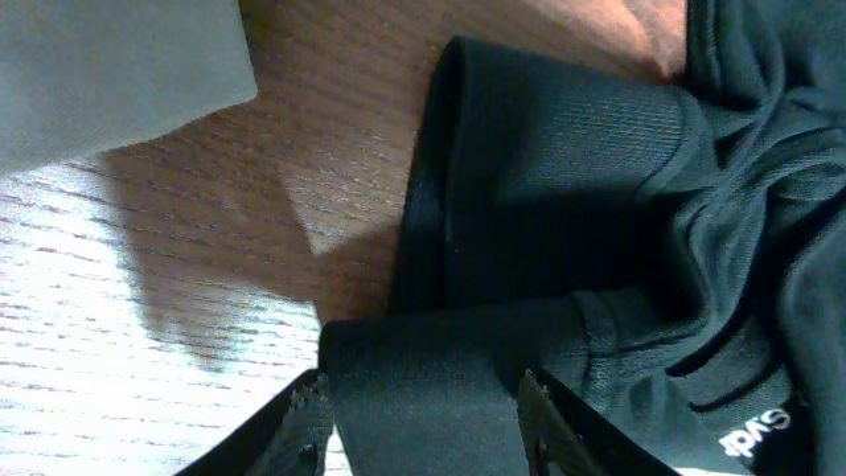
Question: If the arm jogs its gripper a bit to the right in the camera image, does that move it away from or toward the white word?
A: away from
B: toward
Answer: B

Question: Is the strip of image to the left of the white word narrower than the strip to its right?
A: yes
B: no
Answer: B

